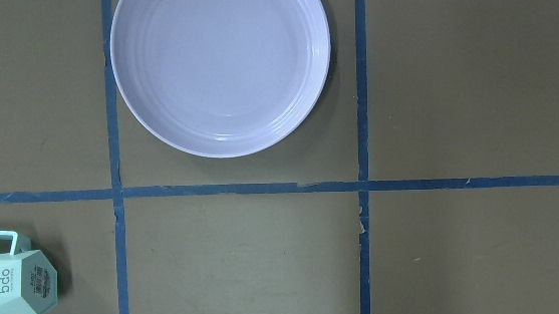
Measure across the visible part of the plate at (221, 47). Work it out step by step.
True span ≈ 20.3 cm
Edge pixels: (110, 51), (330, 51)
Span in pixels = 330 - 110 = 220 px
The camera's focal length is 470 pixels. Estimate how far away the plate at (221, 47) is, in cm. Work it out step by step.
Depth = focal length · true span / span in pixels = 470 · 20.3 / 220 = 43.4 cm
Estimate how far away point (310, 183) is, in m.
0.458
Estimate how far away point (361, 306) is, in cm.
46.6
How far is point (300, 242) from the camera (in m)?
0.463
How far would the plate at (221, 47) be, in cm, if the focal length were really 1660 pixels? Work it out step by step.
Depth = focal length · true span / span in pixels = 1660 · 20.3 / 220 = 153.2 cm
